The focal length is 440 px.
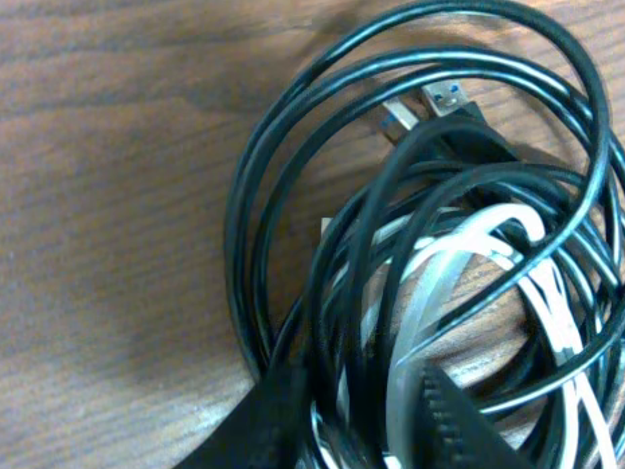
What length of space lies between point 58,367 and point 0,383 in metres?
0.014

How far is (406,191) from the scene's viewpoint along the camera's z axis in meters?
0.117

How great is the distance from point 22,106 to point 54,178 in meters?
0.021

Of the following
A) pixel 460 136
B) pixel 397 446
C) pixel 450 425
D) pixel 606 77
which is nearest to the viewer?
pixel 450 425

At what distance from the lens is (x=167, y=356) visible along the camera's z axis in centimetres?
12.8

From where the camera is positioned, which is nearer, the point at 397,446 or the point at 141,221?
the point at 397,446

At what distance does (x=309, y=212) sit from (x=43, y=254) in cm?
7.3

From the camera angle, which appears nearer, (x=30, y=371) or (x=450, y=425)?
(x=450, y=425)

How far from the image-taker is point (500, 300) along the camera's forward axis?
5.29 inches

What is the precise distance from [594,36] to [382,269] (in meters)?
0.115

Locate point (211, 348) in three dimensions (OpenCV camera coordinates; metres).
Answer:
(-0.028, 0.033, 0.129)

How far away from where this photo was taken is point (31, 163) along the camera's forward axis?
0.126m

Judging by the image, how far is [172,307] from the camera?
0.128m

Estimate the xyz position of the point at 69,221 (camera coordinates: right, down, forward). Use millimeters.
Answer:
(-66, -4, 127)

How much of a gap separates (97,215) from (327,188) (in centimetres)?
6.5

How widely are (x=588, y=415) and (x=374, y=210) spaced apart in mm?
82

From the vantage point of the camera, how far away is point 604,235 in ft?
0.407

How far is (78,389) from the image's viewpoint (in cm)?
12.6

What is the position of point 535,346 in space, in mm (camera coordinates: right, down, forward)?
(68, 34, 127)

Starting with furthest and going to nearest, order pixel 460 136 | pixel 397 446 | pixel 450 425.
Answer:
pixel 460 136
pixel 397 446
pixel 450 425

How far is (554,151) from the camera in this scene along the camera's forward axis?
137 mm

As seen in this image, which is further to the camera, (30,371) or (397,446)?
(30,371)

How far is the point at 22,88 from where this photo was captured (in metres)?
0.127
